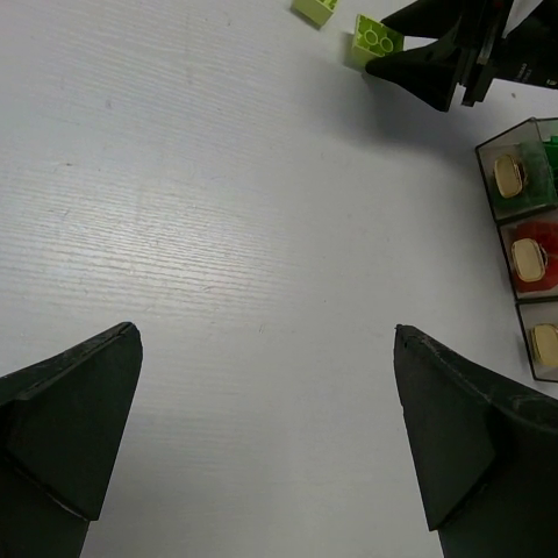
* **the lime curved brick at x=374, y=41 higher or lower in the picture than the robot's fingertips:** higher
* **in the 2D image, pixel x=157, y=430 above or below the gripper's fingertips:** below
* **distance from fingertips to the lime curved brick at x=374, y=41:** 33.6 cm
